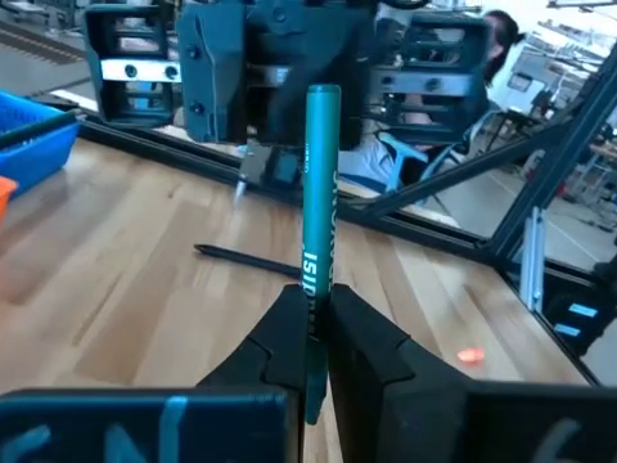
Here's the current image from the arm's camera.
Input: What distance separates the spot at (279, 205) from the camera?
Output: 594 mm
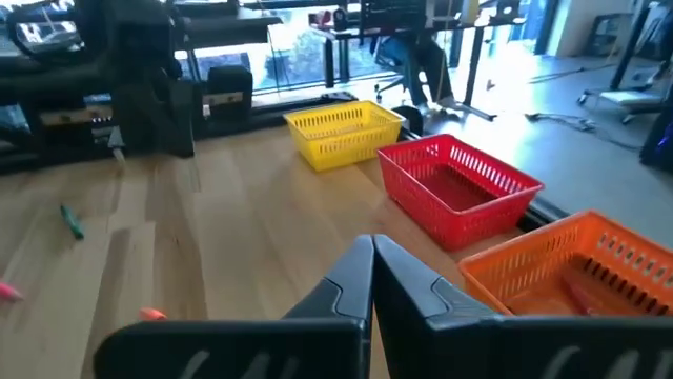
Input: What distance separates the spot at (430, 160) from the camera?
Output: 447 mm
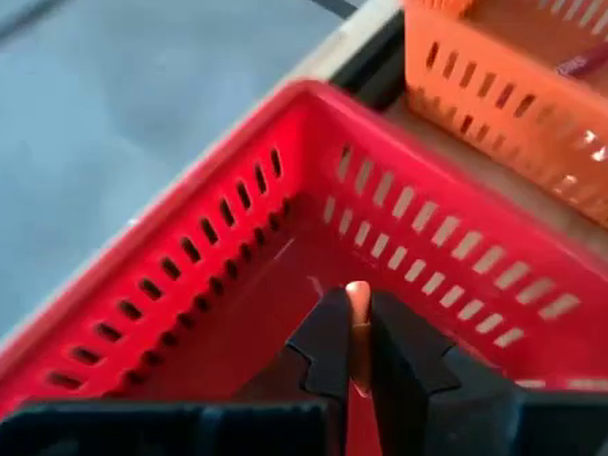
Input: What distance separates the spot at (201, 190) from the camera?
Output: 110 mm
